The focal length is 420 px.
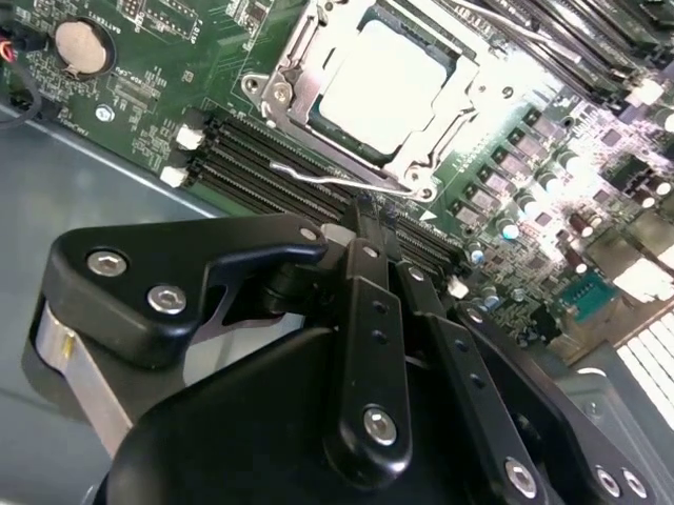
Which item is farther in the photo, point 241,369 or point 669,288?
point 669,288

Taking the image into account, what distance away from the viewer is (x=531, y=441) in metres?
0.091

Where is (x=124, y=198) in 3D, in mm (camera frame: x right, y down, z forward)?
(-97, -24, 192)

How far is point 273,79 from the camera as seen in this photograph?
173 millimetres

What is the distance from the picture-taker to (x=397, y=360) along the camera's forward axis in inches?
3.09

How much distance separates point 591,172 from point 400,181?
90mm

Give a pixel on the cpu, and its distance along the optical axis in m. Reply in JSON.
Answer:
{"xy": [383, 84], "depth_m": 0.169}

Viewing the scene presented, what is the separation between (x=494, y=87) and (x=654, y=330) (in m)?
0.135

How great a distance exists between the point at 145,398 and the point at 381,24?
5.94 inches

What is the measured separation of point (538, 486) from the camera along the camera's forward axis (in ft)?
0.213

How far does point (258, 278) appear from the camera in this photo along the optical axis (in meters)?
0.107

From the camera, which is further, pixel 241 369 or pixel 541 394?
pixel 541 394

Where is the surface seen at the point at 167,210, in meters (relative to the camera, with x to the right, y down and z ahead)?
(-0.078, -0.019, 0.196)

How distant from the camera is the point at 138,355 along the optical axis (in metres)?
0.068

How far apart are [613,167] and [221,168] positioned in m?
0.183

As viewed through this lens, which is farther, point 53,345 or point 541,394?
point 541,394

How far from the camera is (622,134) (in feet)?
0.605

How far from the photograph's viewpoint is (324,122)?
0.602 feet

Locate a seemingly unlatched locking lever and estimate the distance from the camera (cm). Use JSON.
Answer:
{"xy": [337, 182], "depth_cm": 19.8}
